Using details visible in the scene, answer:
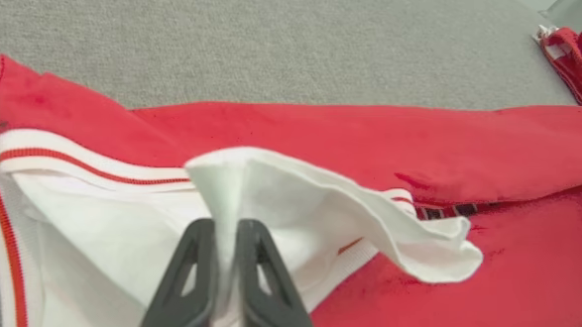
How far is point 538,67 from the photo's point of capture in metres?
0.514

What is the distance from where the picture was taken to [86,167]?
159 millimetres

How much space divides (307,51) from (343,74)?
0.088 ft

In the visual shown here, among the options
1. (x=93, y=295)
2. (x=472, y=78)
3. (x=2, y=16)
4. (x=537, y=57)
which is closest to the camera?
(x=93, y=295)

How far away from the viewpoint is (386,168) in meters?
0.244

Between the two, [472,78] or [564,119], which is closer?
[564,119]

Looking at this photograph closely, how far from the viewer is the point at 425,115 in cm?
29.0

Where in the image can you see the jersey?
(469, 283)

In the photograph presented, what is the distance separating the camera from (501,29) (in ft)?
1.752

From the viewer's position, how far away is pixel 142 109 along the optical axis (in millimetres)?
214

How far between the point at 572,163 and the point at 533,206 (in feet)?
0.106

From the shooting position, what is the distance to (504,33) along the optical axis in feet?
1.743

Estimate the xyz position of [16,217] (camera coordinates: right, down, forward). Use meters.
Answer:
(-0.096, 0.018, 0.155)

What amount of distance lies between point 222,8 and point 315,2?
0.288 feet

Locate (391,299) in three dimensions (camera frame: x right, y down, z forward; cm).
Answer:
(4.6, 6.3, 22.7)

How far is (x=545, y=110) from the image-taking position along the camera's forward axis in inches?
14.32

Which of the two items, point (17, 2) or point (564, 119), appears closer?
point (17, 2)

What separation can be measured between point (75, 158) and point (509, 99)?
36.4 centimetres

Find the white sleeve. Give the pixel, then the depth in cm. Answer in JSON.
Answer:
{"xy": [330, 204], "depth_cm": 12.9}
